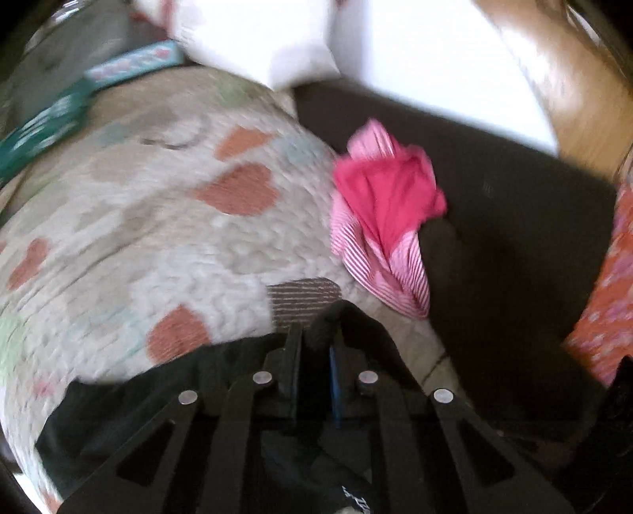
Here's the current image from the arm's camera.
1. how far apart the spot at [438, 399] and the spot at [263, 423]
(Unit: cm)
Around 5.9cm.
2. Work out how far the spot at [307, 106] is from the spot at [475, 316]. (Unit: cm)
Around 44.7cm.
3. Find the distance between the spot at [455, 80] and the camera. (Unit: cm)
Around 27.7cm.
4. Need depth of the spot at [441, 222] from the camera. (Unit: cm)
Around 24.5cm.
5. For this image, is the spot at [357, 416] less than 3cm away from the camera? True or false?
False.
